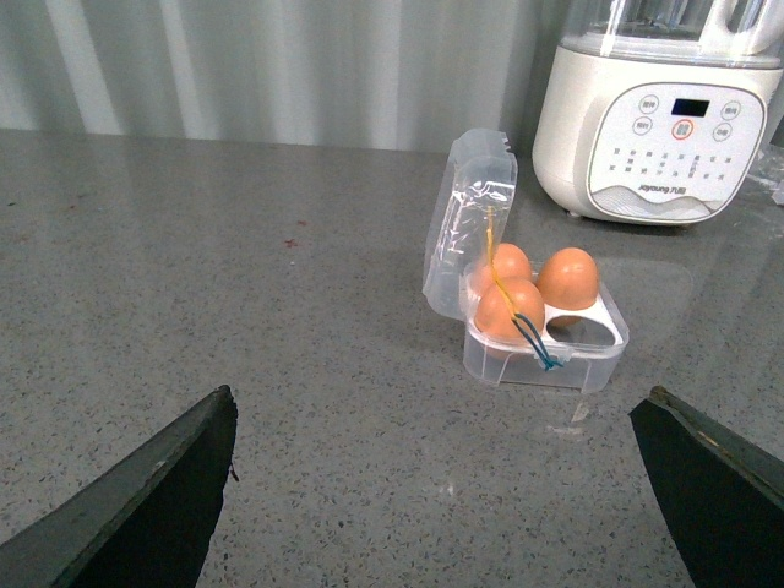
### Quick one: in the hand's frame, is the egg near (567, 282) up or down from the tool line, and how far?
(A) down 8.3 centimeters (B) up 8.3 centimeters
A

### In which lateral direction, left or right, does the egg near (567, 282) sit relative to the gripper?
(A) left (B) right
B

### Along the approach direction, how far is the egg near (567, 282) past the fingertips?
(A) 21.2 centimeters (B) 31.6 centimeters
A

